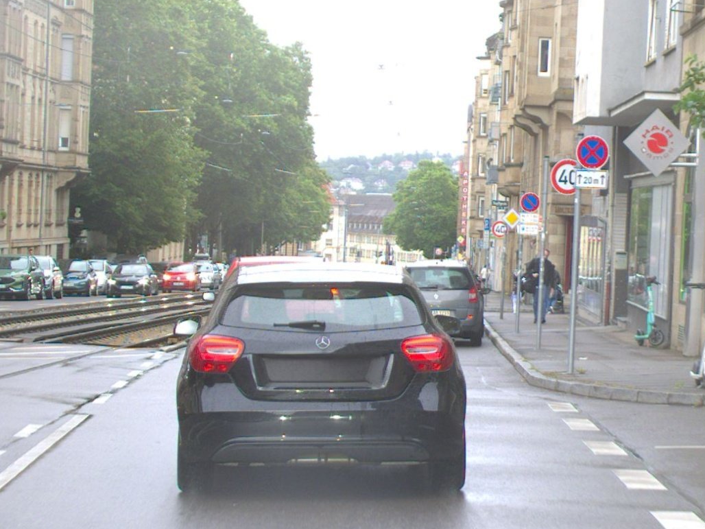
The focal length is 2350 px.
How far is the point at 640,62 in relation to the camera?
4792cm

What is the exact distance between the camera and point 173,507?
13.4 metres

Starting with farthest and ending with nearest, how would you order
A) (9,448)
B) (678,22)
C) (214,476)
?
1. (678,22)
2. (9,448)
3. (214,476)

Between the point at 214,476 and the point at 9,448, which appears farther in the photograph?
the point at 9,448

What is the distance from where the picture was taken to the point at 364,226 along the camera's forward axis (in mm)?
13668

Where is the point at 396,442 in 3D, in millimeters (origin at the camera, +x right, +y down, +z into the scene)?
(256, 1021, 13559)

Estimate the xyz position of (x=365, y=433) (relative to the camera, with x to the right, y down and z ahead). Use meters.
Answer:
(0.08, 0.97, 13.58)

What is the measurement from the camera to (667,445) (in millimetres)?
18226

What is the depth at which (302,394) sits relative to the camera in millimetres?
13622

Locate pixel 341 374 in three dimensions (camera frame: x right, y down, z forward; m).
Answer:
(-0.07, 0.63, 13.68)

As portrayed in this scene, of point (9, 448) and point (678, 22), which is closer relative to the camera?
point (9, 448)

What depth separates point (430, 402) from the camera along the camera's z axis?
44.6ft

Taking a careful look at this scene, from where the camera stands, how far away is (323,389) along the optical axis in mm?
13647

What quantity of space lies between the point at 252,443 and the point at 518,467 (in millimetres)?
2981

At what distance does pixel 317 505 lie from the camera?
44.6 feet

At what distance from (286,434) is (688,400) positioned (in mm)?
11794

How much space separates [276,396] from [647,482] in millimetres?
2728

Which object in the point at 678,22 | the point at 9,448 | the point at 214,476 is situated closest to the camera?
the point at 214,476

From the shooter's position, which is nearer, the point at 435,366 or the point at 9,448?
the point at 435,366

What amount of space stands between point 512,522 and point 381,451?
1.17 meters

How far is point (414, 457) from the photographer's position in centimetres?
1357

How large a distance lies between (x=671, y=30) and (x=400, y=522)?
114 feet

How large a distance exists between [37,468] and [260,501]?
271 centimetres
